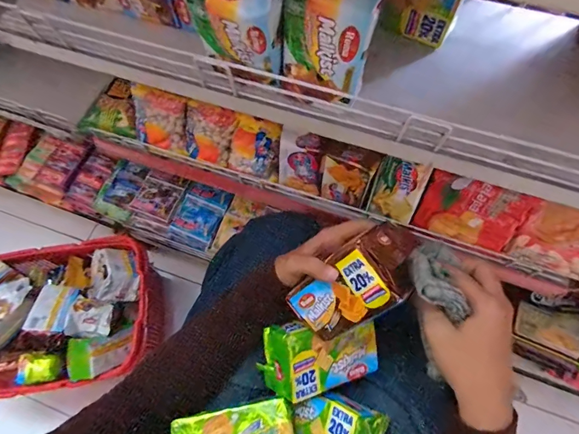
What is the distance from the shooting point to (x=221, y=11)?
0.299m

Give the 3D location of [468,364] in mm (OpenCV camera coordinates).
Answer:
(148, 122, 289)

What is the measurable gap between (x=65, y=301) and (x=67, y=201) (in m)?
0.284

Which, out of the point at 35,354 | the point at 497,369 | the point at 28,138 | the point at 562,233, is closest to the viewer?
the point at 497,369

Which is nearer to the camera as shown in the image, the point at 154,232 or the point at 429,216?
the point at 429,216

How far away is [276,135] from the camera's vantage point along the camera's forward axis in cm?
55.5

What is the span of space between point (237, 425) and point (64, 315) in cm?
49.1

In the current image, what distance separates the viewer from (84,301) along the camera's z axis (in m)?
0.717

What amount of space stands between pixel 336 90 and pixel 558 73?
275 mm

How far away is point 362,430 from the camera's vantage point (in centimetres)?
37.3

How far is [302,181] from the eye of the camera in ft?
1.899

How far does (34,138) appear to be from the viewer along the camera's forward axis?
0.981m

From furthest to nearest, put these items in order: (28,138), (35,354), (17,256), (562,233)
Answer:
(28,138)
(17,256)
(35,354)
(562,233)

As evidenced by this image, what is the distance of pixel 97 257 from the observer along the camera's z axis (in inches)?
30.08

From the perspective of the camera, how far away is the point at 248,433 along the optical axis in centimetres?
37.2

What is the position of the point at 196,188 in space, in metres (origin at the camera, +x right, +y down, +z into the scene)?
(-0.216, -0.067, 0.815)

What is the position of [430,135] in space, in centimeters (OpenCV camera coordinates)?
(14.2, -8.2, 35.2)

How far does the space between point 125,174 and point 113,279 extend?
0.281m

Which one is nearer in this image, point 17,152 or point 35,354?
point 35,354

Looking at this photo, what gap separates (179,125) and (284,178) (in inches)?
8.30

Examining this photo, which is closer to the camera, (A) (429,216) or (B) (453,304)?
(B) (453,304)

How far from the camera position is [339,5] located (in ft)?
0.942

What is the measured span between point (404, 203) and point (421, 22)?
0.820 ft
